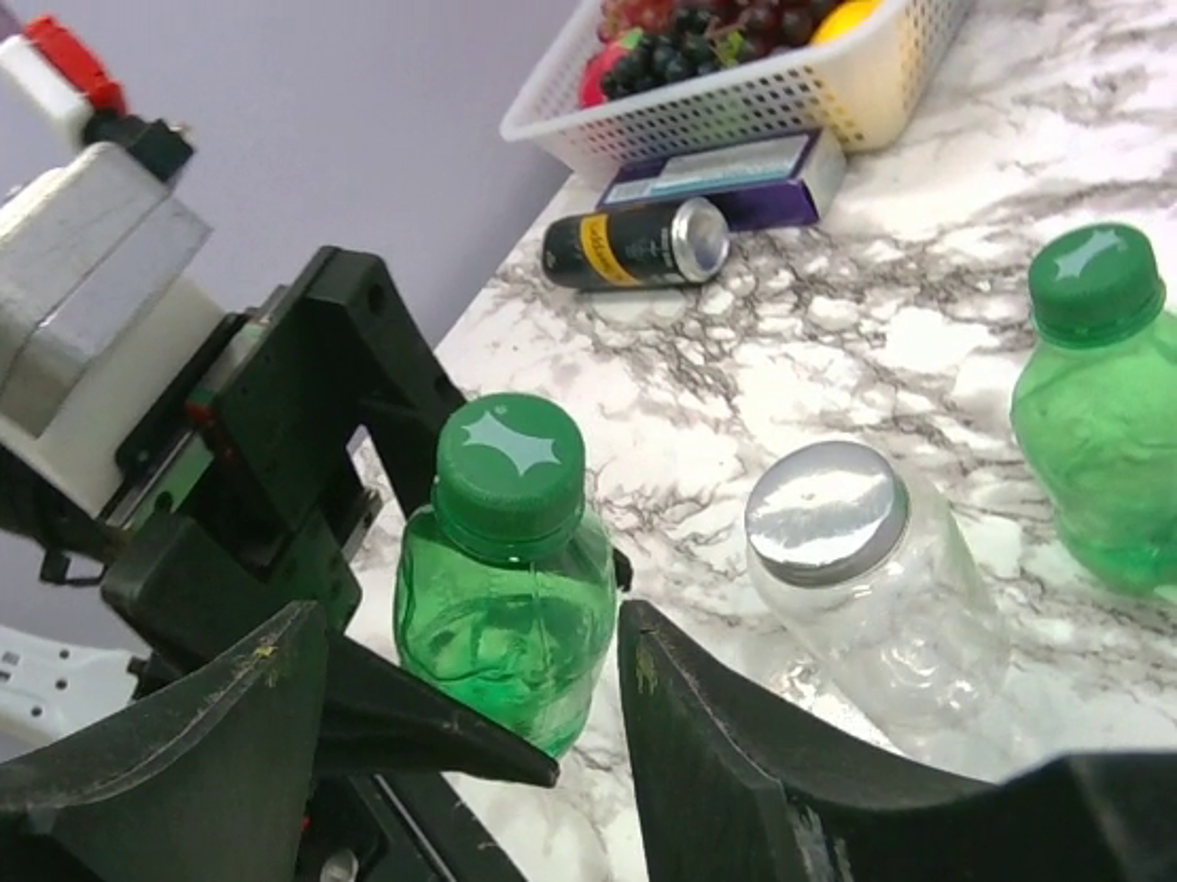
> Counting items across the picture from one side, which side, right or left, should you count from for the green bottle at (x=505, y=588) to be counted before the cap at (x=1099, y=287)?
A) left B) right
A)
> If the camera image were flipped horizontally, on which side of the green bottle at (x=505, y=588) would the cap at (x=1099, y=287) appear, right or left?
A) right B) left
B)
